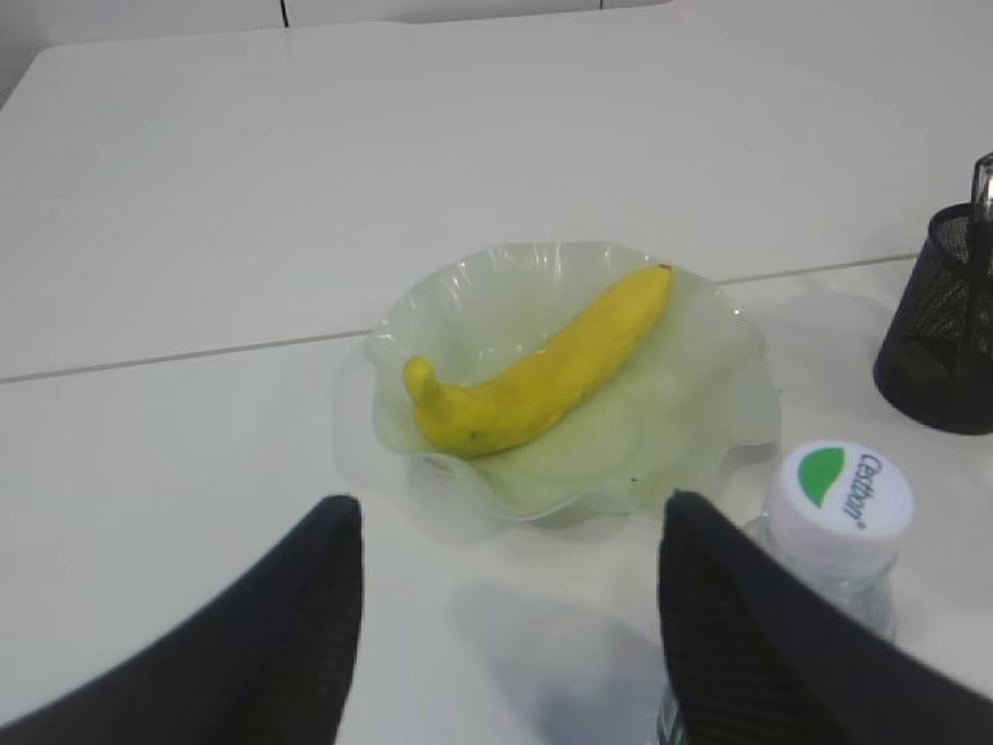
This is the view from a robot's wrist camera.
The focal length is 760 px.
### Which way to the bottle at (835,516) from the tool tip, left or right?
Right.

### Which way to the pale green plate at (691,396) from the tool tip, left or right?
Right.

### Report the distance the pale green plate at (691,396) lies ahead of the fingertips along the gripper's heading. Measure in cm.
Something like 30.1 cm.

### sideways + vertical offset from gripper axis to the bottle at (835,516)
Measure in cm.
The alignment correction needed for the bottle at (835,516) in the end effector's frame is 7.5 cm right and 2.5 cm down.

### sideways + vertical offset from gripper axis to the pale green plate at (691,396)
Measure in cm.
Move the gripper 10.7 cm right and 10.8 cm down.

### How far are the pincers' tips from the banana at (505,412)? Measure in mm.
I estimate 280 mm.

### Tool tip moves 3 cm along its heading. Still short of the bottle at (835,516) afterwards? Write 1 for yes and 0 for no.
1

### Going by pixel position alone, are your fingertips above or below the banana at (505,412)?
In the camera image, the fingertips are below the banana at (505,412).

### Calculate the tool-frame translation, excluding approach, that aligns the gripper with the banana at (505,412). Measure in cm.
The in-plane displacement from the gripper axis to the banana at (505,412) amounts to 0.1 cm left and 9.9 cm down.

